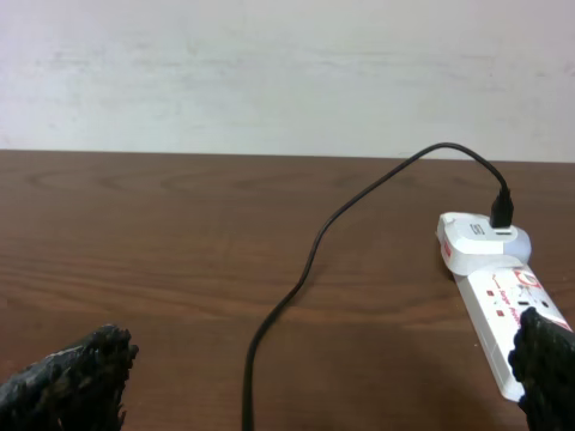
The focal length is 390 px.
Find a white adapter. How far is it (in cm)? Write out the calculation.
Pixel: (485, 252)
Opposite edges: (469, 312), (538, 282)
Size in the image = sqrt((538 - 469)^2 + (312 - 282)^2) = 75 px
Physical size: about 6.6 cm
Distance from the camera = focal length * physical size / size in the image = 390 * 6.6 / 75 = 34.3 cm
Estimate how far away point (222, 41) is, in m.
0.54
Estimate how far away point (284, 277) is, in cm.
37.1
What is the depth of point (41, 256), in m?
0.40
